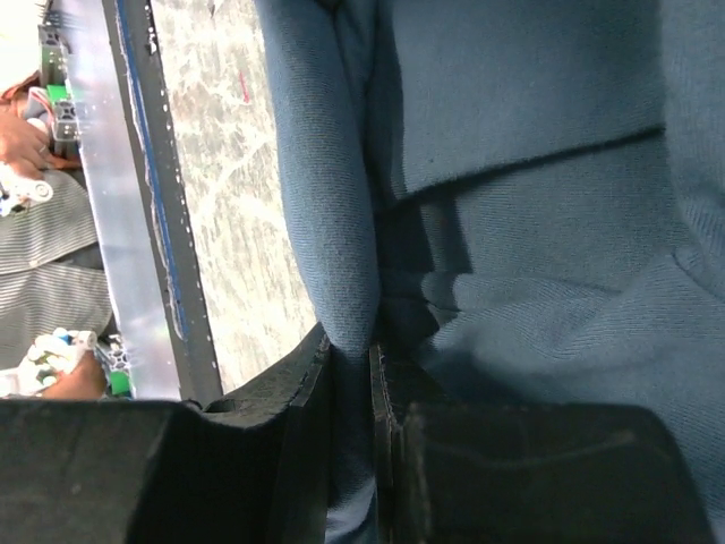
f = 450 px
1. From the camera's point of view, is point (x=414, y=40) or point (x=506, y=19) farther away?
Point (x=414, y=40)
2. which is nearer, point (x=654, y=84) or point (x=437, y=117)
Point (x=654, y=84)
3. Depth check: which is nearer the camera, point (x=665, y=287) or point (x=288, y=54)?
Point (x=665, y=287)
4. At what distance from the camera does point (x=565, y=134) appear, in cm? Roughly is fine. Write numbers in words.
Nine centimetres
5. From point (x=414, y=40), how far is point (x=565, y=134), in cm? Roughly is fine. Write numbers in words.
Five centimetres
